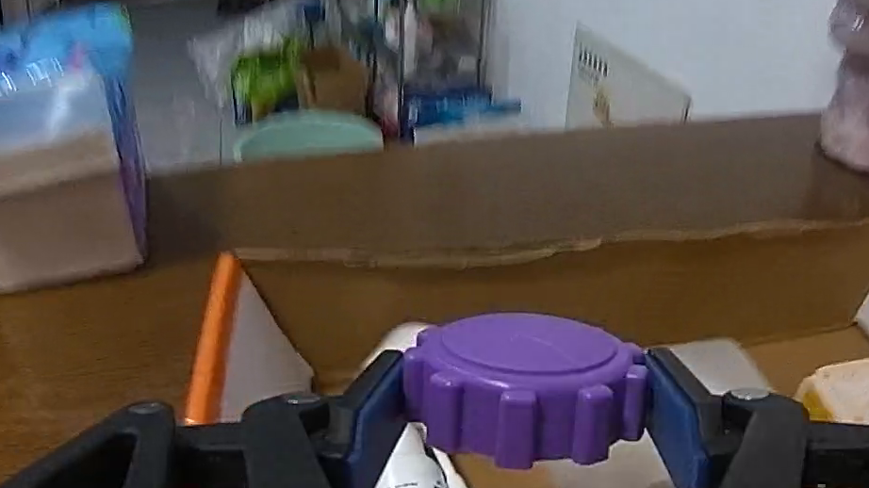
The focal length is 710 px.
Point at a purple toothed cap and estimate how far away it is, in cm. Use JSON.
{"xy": [518, 390], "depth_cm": 11.9}
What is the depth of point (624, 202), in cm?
46.9
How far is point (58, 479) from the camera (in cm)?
7.0
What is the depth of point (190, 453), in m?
0.090
